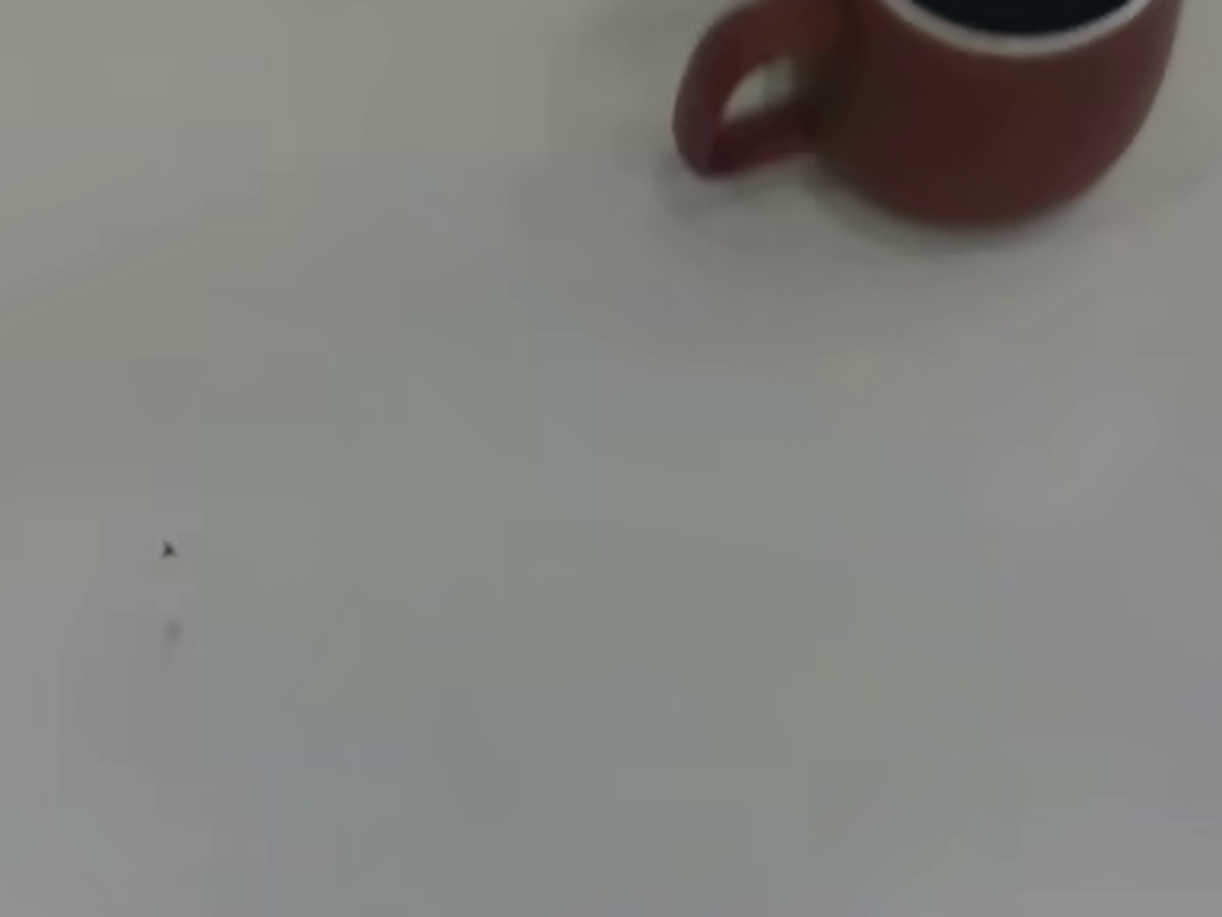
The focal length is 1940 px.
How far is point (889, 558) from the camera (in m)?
0.500
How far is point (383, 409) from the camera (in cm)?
51.5
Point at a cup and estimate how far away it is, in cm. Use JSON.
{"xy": [975, 84], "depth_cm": 44.7}
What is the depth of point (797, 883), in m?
0.482
